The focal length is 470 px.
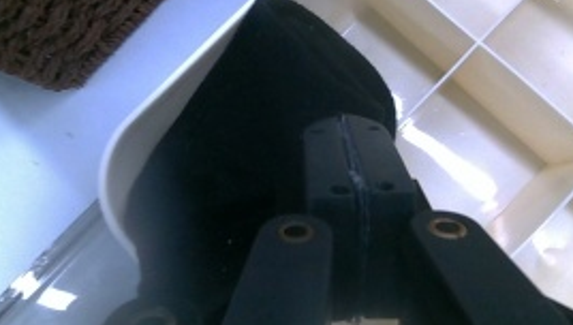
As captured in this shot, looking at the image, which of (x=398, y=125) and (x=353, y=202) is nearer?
(x=353, y=202)

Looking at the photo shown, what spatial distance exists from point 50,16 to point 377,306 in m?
0.17

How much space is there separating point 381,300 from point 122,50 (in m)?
0.20

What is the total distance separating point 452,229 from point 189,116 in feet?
0.33

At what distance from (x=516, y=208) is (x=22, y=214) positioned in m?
0.23

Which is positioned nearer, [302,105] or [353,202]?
[353,202]

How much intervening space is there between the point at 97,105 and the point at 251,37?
0.12 metres

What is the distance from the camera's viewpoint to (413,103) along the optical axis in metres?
0.21

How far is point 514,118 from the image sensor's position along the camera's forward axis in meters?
0.19

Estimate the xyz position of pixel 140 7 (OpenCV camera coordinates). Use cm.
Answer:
(-7.1, -7.5, 22.2)

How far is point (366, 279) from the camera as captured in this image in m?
0.08

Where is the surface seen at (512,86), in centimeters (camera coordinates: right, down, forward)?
(8.3, -2.8, 16.7)

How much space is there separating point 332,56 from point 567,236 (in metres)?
0.14

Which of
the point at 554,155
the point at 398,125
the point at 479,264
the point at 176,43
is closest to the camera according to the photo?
the point at 479,264

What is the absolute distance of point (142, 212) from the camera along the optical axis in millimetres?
149

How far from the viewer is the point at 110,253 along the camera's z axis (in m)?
0.23

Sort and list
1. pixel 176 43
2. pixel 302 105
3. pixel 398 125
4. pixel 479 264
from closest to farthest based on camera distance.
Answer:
1. pixel 479 264
2. pixel 302 105
3. pixel 398 125
4. pixel 176 43

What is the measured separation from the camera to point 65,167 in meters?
0.23

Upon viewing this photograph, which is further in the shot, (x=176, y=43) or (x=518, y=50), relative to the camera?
(x=176, y=43)

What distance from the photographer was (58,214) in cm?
23.1

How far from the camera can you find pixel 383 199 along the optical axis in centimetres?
8.0

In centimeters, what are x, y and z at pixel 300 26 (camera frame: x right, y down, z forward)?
(0.4, -4.1, 13.9)

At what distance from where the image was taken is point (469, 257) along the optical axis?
64 mm
